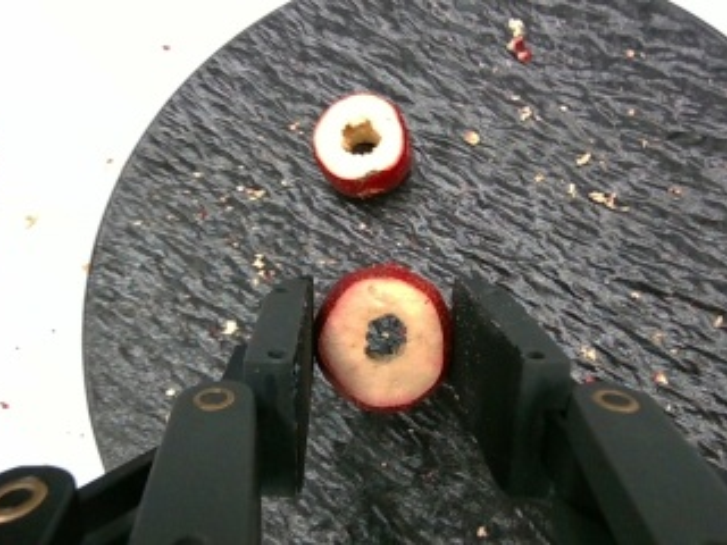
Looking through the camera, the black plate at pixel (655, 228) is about 5.3 inches away.
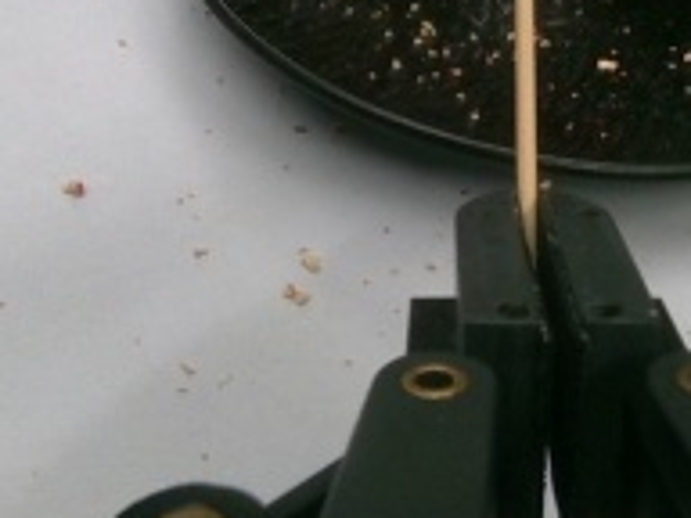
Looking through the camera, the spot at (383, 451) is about 2.5 inches away.
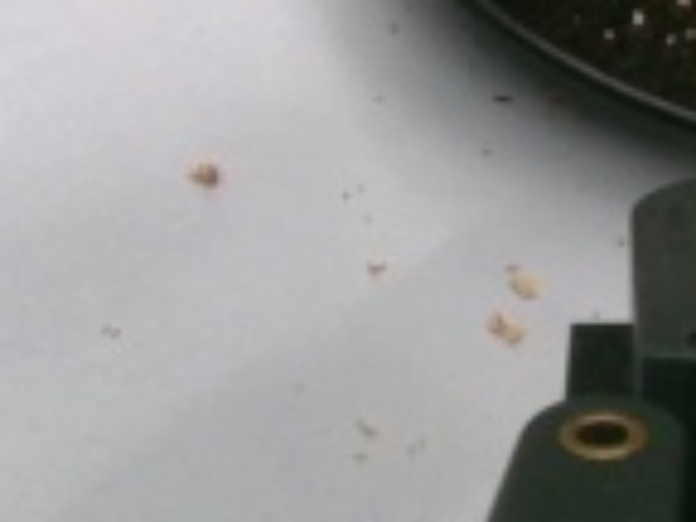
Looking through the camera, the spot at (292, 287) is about 6.5 inches away.
